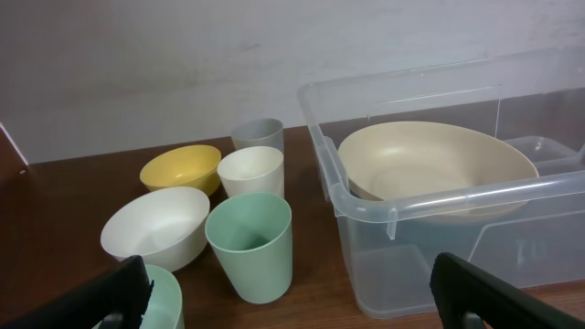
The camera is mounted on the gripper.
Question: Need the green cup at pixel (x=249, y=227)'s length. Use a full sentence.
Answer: The real-world length of the green cup at pixel (x=249, y=227) comes to approximately 9.7 centimeters.

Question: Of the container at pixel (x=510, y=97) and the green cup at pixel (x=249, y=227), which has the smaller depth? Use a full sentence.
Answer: Comparing the container at pixel (x=510, y=97) with the green cup at pixel (x=249, y=227), the nearer to the camera is the green cup.

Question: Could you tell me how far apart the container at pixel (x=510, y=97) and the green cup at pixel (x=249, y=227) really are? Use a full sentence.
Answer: The vector from the container at pixel (x=510, y=97) to the green cup at pixel (x=249, y=227) has a length of 40.9 centimeters.

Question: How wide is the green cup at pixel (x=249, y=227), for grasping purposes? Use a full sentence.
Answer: The width across the green cup at pixel (x=249, y=227) works out to 6.3 centimeters.

